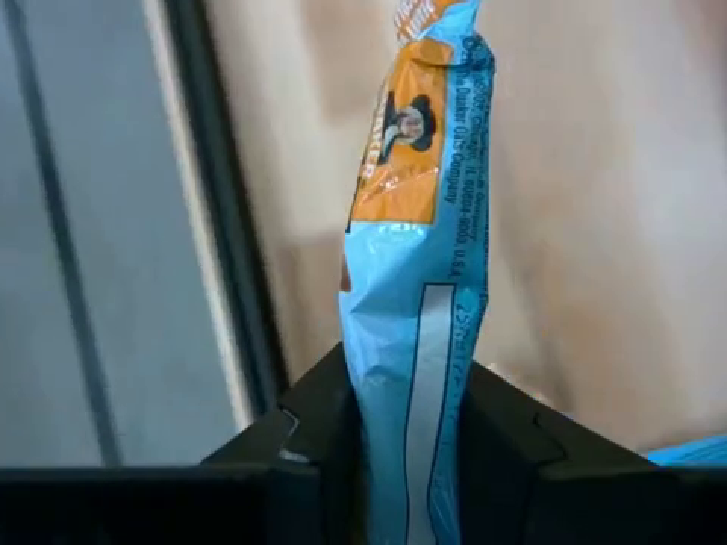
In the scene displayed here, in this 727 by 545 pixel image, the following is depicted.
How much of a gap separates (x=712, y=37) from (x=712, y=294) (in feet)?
0.342

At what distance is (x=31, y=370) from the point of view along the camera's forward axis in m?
1.526

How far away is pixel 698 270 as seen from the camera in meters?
0.205

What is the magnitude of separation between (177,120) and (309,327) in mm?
139

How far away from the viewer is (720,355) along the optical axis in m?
0.204

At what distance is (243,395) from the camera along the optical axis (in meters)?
0.265

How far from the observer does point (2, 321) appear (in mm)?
1563

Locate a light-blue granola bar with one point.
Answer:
(420, 259)

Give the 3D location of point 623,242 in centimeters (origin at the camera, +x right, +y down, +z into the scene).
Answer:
(11.2, -1.3, 21.4)

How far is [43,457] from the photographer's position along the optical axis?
1.523 m

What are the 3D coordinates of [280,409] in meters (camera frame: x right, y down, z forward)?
(-0.012, 0.020, 0.073)

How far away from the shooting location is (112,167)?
4.509 feet

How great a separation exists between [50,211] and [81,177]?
0.163m

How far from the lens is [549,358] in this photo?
0.740ft

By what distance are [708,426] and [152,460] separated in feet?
4.790

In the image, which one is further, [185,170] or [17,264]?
[17,264]

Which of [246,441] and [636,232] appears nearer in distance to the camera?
[246,441]

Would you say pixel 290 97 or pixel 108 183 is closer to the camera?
pixel 290 97
